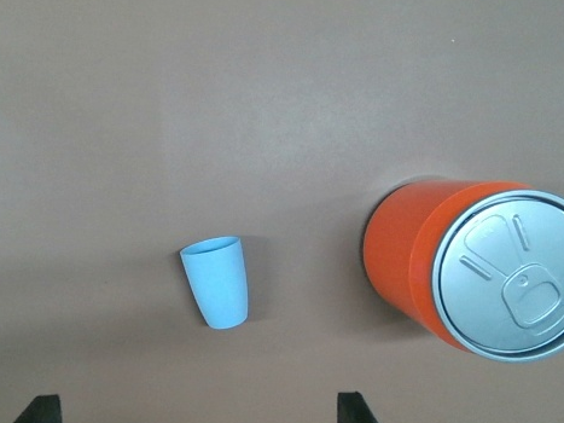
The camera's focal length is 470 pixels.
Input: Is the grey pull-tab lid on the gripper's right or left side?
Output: Right
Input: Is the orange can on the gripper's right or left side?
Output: Right
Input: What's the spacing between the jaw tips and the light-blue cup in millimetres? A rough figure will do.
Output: 403 mm
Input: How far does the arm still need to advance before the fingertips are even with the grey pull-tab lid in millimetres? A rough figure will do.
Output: 272 mm
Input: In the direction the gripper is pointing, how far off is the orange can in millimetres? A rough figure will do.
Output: 272 mm
